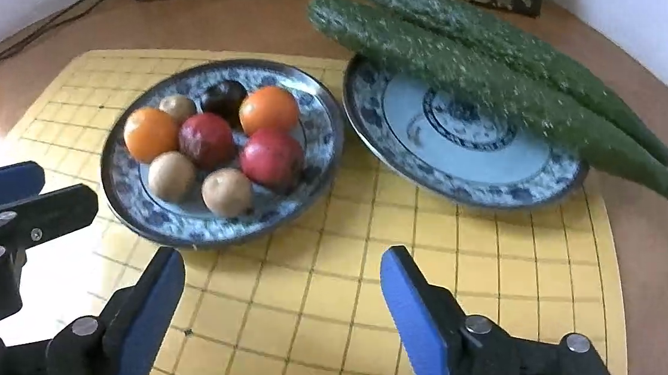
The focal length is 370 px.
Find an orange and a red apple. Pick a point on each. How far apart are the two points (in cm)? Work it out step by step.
Orange: at (268, 107), depth ≈ 19.7 cm
Red apple: at (271, 158), depth ≈ 17.5 cm
Offset across the image ≈ 2.7 cm
Depth offset = 19.7 − 17.5 = 2.2 cm
Straight-line distance = √(offset across the image² + depth offset²) = √(2.7² + 2.2²) = 3.5 cm
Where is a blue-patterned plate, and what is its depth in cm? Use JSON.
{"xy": [182, 226], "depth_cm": 17.8}
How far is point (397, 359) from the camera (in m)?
0.133
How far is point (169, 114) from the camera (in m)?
0.212
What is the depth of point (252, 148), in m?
0.179
